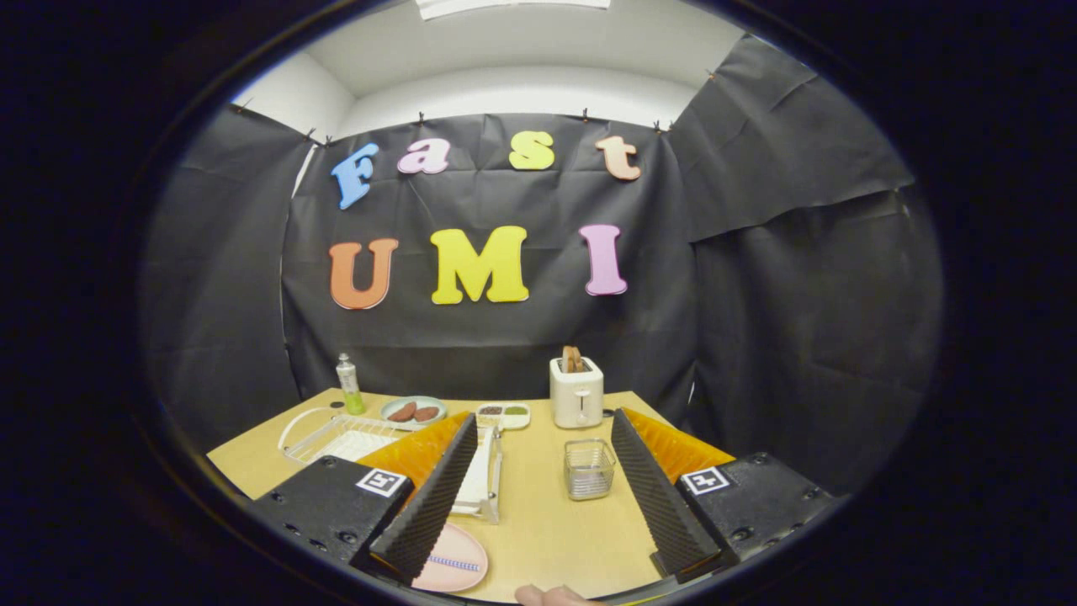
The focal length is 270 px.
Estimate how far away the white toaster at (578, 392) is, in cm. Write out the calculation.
Actual size ≈ 12.9 cm
Opposite edges: (550, 394), (602, 391)
Size in pixels = √((602 - 550)² + (394 - 391)²) = 52 px
Distance = focal length · actual size / size in pixels = 270 · 12.9 / 52 = 67.0 cm
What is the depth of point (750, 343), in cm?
70.2
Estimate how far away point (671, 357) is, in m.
1.025
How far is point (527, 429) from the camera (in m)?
0.640
